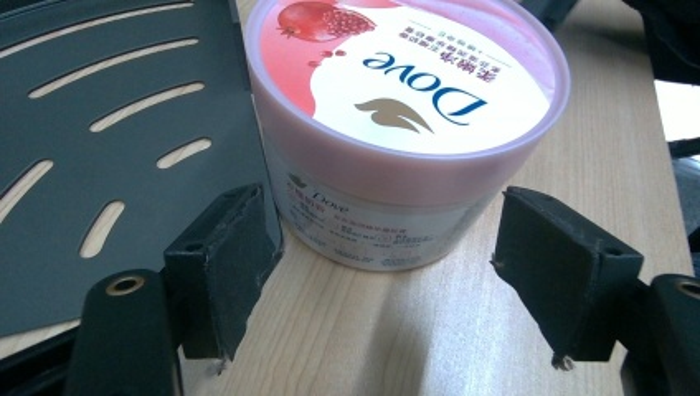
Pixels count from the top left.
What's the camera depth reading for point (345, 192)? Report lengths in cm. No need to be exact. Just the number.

10

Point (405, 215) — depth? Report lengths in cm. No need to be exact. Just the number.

11

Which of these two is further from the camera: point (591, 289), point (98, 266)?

point (98, 266)

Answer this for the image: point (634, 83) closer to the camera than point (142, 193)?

no

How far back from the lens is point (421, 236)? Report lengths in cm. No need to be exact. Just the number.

12

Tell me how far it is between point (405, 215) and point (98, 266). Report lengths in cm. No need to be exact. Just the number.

11

